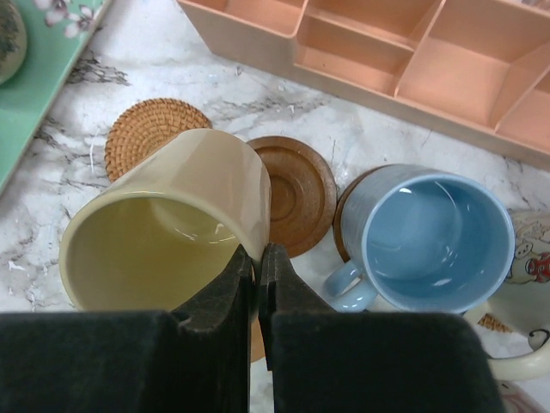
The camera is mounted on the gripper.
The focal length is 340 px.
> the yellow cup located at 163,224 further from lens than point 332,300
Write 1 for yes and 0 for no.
0
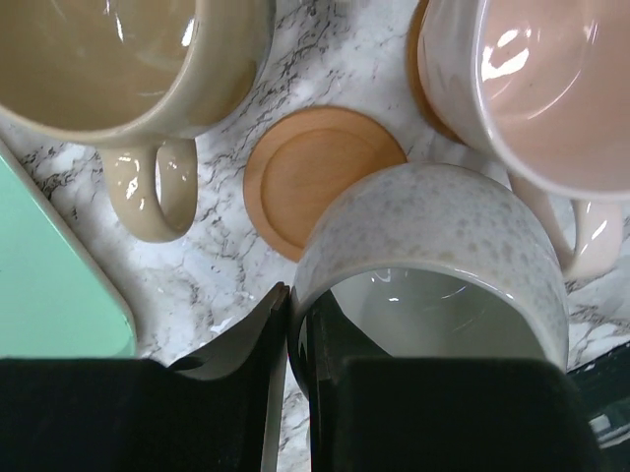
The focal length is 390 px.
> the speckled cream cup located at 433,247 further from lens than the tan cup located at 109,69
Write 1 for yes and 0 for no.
0
